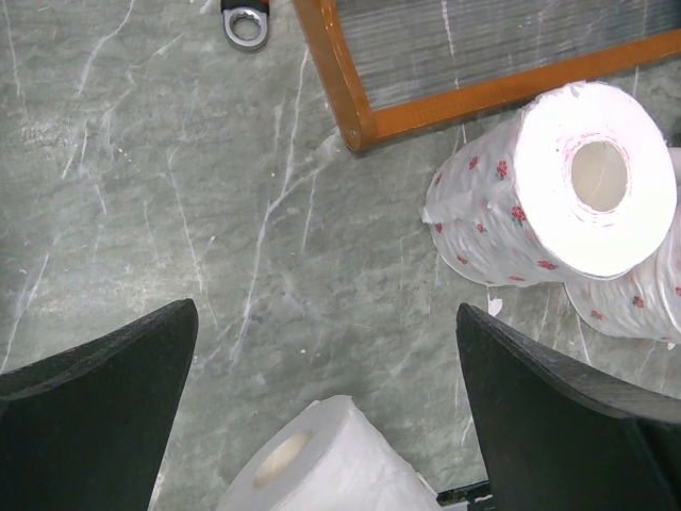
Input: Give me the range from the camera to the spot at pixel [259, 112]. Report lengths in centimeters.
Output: About 33.0 centimeters.
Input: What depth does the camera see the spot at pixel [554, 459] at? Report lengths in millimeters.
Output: About 84 millimeters.
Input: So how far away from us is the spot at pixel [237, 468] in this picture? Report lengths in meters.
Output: About 0.303 meters.
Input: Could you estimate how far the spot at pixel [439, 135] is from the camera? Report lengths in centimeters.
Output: About 36.3 centimeters.
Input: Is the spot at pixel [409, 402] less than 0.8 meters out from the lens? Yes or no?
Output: Yes.
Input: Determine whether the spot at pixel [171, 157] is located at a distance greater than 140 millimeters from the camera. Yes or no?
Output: Yes.
